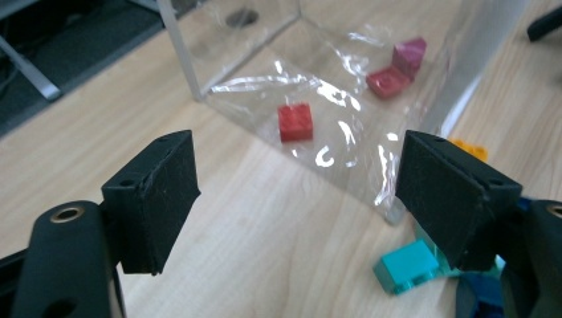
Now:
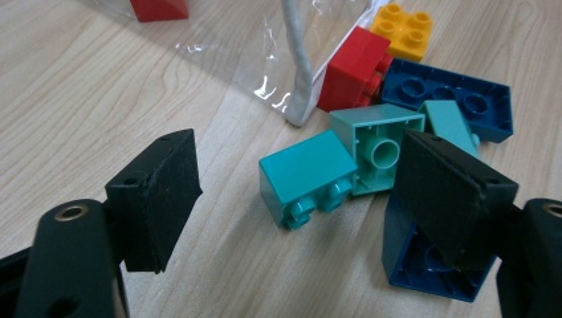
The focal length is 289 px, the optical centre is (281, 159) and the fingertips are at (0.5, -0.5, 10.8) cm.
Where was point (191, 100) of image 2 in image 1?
[322, 201]
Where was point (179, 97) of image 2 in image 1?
[314, 199]
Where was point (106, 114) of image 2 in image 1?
[271, 210]
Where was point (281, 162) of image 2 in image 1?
[393, 258]
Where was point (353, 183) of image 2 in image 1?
[434, 269]
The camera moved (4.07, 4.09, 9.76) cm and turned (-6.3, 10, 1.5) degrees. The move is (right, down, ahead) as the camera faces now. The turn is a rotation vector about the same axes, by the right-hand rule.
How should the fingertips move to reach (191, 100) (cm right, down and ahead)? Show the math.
Match in image 1: (322, 201)
Lens distortion: small
With the camera's turn undone = (322, 201) rotated by (6.3, -10, -1.5) degrees = (272, 168)
Disparity in x = 272 - 191 = 81 px
Pixels from centre = 272 - 281 = -9 px
Depth = (focal length · move right - pixels from centre · move ahead) / disparity = (289 · 4.07 - (-9) · 9.76) / 81 = (1176.23 - (-87.84)) / 81 = 1264.07 / 81 = 15.6 cm
Right of the camera = (x - centre x) · depth / focal length = (191 - 281) · 15.6 / 289 = -4.9 cm
Down from the camera = (y - centre y) · depth / focal length = (100 - 159) · 15.6 / 289 = -3.2 cm
Offset = (right, down, depth) - fingertips = (-4.9, -3.2, 15.6) - (0.5, -0.5, 10.8) = (-5.4, -2.7, 4.8) cm
Between the fingers? no
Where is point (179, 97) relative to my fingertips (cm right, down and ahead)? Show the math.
Match in image 1: (314, 199)
Lens distortion: small
With the camera's turn undone = (314, 199) rotated by (6.3, -10, -1.5) degrees = (264, 167)
Disparity in x = 264 - 179 = 85 px
Pixels from centre = 264 - 281 = -17 px
Depth = (focal length · move right - pixels from centre · move ahead) / disparity = (289 · 4.07 - (-17) · 9.76) / 85 = (1176.23 - (-165.92)) / 85 = 1342.15 / 85 = 15.8 cm
Right of the camera = (x - centre x) · depth / focal length = (179 - 281) · 15.8 / 289 = -5.6 cm
Down from the camera = (y - centre y) · depth / focal length = (97 - 159) · 15.8 / 289 = -3.4 cm
Offset = (right, down, depth) - fingertips = (-5.6, -3.4, 15.8) - (0.5, -0.5, 10.8) = (-6.1, -2.9, 5.0) cm
Between the fingers? no
